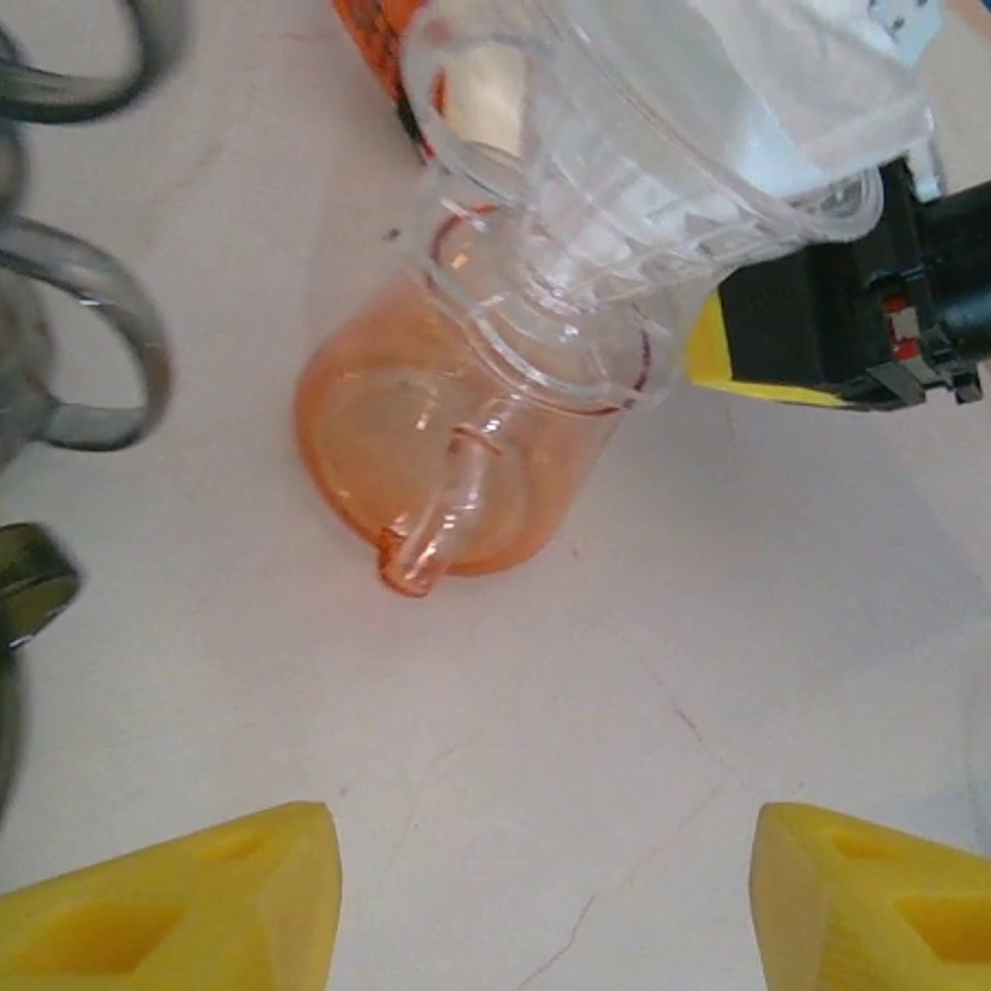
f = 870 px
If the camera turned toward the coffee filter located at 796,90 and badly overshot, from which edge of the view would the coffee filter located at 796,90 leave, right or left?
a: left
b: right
a
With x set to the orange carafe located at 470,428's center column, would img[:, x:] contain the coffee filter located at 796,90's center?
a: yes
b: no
a
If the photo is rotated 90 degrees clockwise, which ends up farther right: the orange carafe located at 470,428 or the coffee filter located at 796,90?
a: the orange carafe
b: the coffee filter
b
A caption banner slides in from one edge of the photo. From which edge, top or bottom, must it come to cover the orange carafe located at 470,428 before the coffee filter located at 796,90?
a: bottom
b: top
a
